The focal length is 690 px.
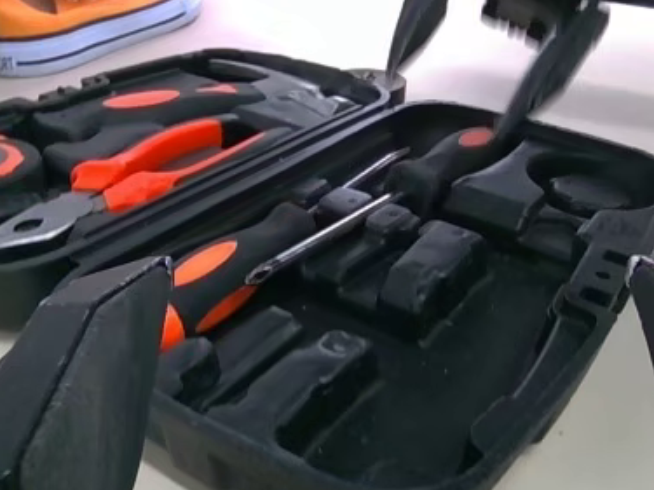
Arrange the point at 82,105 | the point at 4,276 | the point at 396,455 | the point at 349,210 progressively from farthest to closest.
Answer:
1. the point at 82,105
2. the point at 349,210
3. the point at 4,276
4. the point at 396,455

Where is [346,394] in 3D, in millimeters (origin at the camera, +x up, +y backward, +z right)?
(-41, -190, 5)

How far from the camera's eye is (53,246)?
236mm

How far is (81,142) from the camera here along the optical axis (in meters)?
0.310

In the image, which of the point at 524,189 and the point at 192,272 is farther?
the point at 524,189

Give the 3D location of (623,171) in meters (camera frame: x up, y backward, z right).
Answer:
(0.033, -0.305, 0.133)

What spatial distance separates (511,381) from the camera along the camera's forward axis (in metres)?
0.200

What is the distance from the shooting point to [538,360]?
0.601 ft

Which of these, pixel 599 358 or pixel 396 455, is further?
pixel 599 358

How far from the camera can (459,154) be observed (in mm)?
306

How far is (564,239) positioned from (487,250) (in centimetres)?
2.9

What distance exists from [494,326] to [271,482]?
10.4 centimetres

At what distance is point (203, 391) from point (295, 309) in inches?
2.21

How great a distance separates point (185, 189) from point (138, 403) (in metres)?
0.176

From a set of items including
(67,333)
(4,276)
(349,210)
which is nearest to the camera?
(67,333)

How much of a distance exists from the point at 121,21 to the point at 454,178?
0.346 metres

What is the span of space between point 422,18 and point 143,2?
31.4cm

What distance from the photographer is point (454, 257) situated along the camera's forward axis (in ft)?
0.775

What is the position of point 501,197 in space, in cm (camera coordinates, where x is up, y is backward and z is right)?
(1.9, -27.6, 7.0)

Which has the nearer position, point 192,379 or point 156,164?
point 192,379

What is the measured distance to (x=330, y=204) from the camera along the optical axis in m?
0.264

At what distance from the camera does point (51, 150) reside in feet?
0.969

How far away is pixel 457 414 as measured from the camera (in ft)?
0.614
